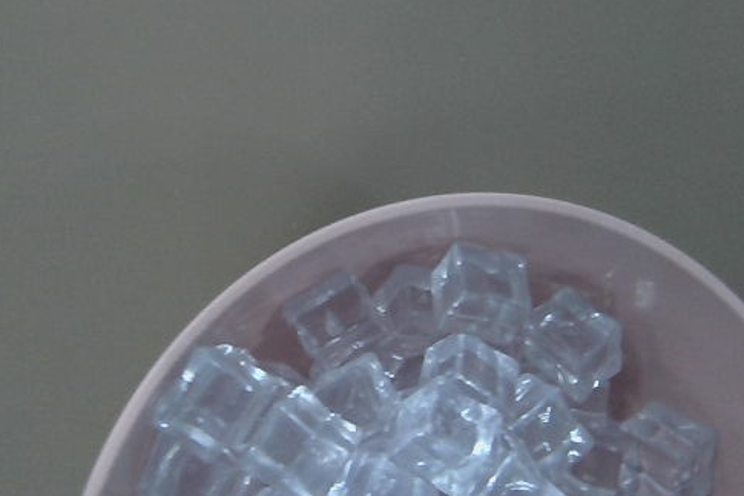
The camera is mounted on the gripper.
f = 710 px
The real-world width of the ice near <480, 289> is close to 3 centimeters.
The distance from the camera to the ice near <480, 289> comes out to 22 centimeters.
